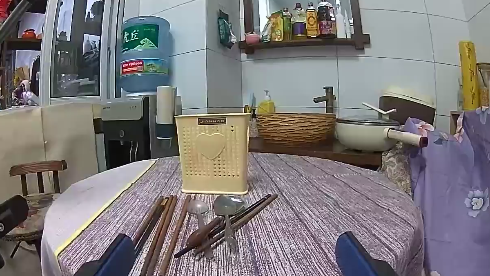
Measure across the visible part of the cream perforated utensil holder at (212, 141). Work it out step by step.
Physical span ≈ 13.3 cm
Edges: (179, 153), (247, 153)
Apparent span = 247 − 179 = 68 px
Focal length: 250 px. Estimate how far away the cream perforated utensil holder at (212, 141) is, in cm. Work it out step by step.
Depth = focal length × physical span ÷ apparent span = 250 × 13.3 ÷ 68 = 48.9 cm
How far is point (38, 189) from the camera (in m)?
0.808
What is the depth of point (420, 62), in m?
1.032
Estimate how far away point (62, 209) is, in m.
0.393
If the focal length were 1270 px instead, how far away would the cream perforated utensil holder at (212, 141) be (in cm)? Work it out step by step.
Depth = focal length × physical span ÷ apparent span = 1270 × 13.3 ÷ 68 = 248.4 cm
